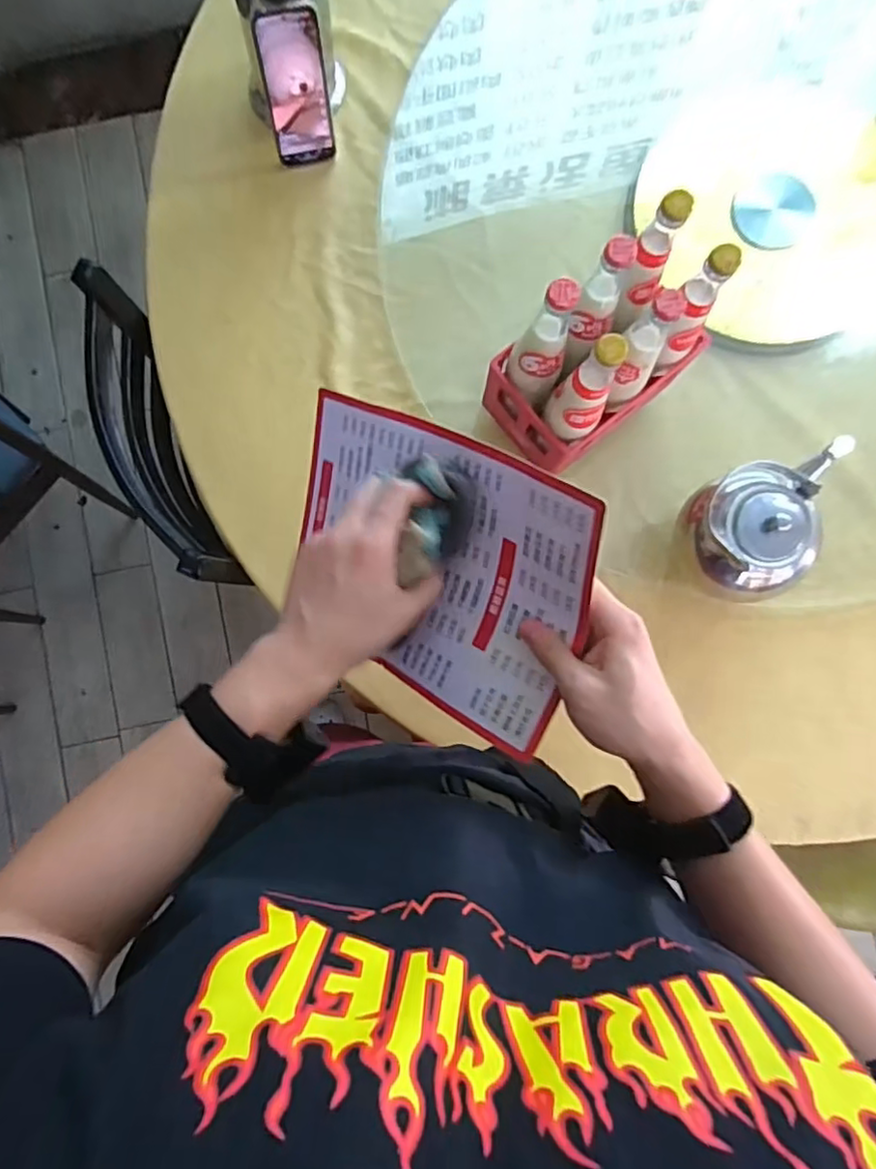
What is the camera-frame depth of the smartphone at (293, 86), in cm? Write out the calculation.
Edge pixels: (281, 8), (312, 163)
True size parallel to the image plane ~ 19.0 cm
Size in the image = sqrt((312 - 281)**2 + (163 - 8)**2) = 158 px
Focal length ~ 620 px
Distance = focal length * true size / size in the image = 620 * 19.0 / 158 = 74.6 cm
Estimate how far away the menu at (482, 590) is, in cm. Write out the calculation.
Edge pixels: (302, 519), (584, 632)
True size parallel to the image plane ~ 23.3 cm
Size in the image = sqrt((584 - 302)**2 + (632 - 519)**2) = 304 px
Distance = focal length * true size / size in the image = 620 * 23.3 / 304 = 47.5 cm
